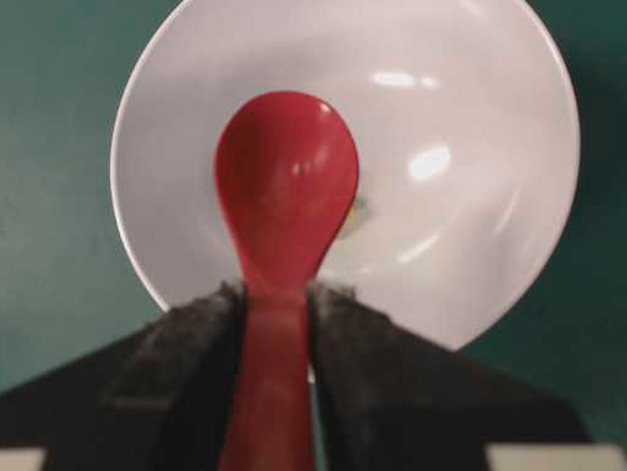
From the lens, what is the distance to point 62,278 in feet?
1.105

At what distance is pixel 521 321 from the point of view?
0.982ft

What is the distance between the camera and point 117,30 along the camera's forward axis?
357mm

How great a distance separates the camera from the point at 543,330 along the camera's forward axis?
297 millimetres

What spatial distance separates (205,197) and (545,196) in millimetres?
119

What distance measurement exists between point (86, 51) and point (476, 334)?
222 mm

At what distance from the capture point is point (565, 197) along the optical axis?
0.241m

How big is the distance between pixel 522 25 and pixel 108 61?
183 millimetres

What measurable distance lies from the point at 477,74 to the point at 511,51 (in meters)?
0.020

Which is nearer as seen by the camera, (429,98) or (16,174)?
(429,98)

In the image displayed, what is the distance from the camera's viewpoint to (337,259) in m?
0.302

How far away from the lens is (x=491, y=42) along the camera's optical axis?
272 mm

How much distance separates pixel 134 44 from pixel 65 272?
0.341 ft

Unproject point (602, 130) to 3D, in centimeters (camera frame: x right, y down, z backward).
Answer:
(10.9, -3.9, -30.9)

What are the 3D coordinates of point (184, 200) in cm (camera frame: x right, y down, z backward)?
(-4.6, -1.3, -28.7)

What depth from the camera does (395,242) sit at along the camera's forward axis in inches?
11.81

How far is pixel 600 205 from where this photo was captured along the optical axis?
0.303 m

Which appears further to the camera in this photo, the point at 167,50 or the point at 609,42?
the point at 609,42

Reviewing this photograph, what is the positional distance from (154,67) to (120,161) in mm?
35

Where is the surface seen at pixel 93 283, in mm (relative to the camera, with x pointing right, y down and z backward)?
(-92, 20, -334)
